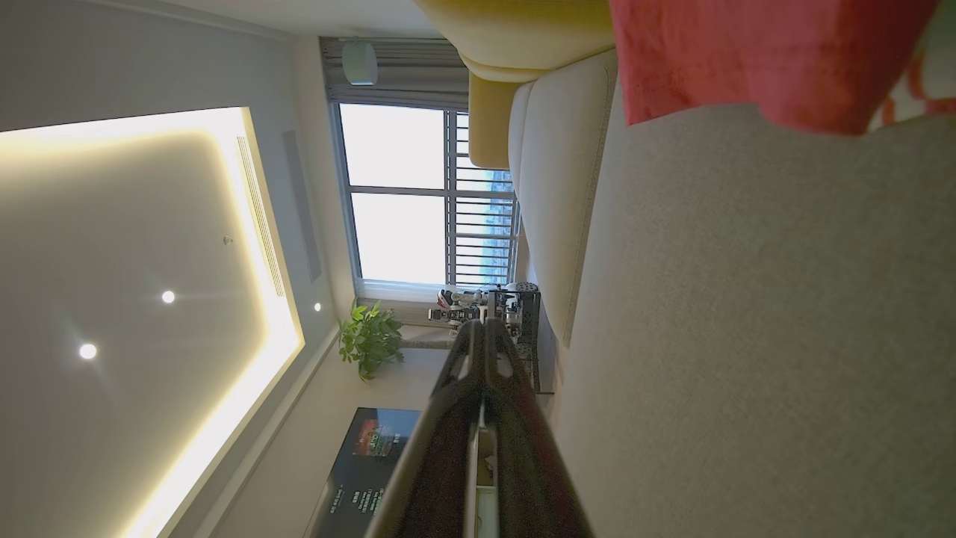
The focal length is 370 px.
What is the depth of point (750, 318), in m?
0.160
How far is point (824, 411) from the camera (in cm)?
12.7
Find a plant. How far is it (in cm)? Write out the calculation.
Position in the image: (370, 338)
Edges: (370, 310), (372, 378)
Apparent span = √((372 - 370)² + (378 - 310)²) = 68 px
True span ≈ 71.3 cm
Distance from the camera = focal length · true span / apparent span = 370 · 71.3 / 68 = 388.0 cm
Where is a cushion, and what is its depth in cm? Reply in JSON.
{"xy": [553, 215], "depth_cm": 76.3}
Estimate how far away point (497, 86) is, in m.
2.503
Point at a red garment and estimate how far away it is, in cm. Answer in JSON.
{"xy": [808, 57], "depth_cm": 7.5}
